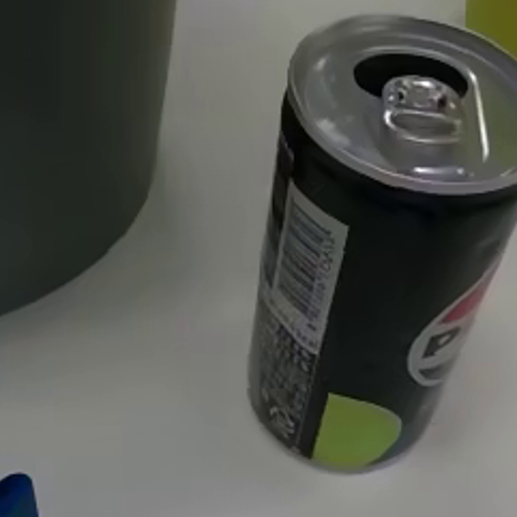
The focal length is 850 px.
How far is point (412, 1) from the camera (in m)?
0.385
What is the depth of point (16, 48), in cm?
17.5
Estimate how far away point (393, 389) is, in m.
0.189
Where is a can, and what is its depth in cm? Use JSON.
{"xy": [406, 254], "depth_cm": 15.6}
